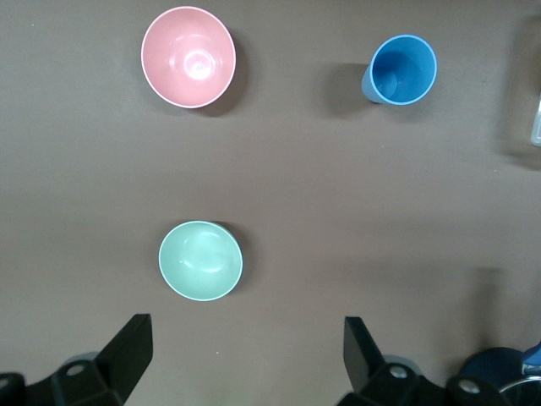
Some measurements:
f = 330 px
Does the green bowl located at [199, 257] fit in 20 cm of space side to side? (yes/no)
=> yes
how wide the pink bowl located at [188, 58] is? Give it in centimeters. A rough figure will do.
=> 13 cm
what is distance of the pink bowl located at [188, 58] to the camera
Give it in centimeters. A rough figure will do.
=> 51 cm
